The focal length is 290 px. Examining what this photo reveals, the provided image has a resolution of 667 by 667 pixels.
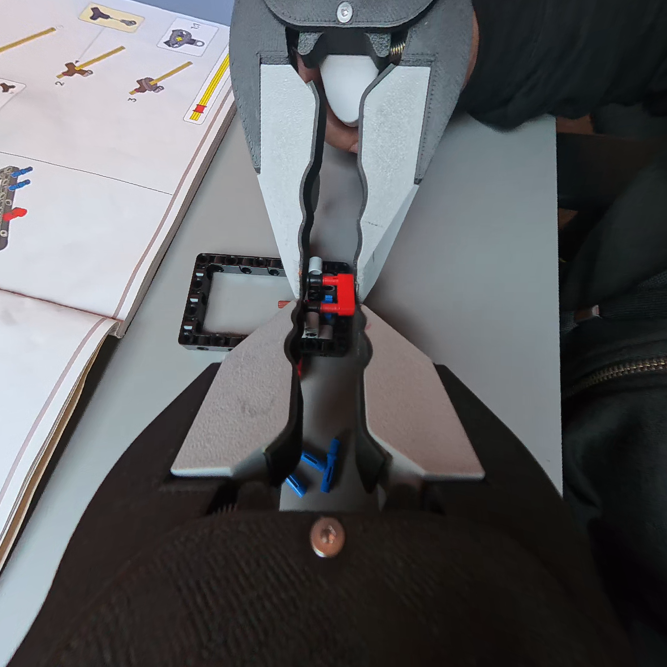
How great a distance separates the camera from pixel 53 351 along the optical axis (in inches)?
5.34

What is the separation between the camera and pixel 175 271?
6.64 inches

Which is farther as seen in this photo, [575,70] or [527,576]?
[575,70]

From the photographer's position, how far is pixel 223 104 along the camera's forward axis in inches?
8.25

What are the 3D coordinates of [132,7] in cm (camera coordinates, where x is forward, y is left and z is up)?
(23.5, 16.3, 26.6)

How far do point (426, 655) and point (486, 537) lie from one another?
2.0cm

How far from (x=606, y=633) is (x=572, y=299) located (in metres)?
0.210

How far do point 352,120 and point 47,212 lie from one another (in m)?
0.179

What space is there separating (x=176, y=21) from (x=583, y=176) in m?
0.385

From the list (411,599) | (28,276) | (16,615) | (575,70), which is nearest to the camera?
(411,599)

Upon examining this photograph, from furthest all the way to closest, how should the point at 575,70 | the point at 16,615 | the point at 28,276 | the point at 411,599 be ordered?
1. the point at 575,70
2. the point at 28,276
3. the point at 16,615
4. the point at 411,599

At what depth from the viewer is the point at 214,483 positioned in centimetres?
6.2

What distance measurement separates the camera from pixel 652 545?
14.6cm

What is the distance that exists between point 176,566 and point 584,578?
0.219 ft

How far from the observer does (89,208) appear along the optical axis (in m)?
0.170

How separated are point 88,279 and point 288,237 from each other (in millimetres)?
113

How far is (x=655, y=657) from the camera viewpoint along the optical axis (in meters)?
0.126

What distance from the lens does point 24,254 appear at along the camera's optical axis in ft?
0.513

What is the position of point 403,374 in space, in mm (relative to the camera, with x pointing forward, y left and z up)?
(90, -21, -13)

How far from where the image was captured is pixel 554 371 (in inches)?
6.86

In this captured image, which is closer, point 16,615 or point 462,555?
point 462,555

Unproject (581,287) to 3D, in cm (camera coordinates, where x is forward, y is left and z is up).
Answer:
(19.8, -16.7, 3.1)

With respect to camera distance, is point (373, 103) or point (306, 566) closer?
point (306, 566)
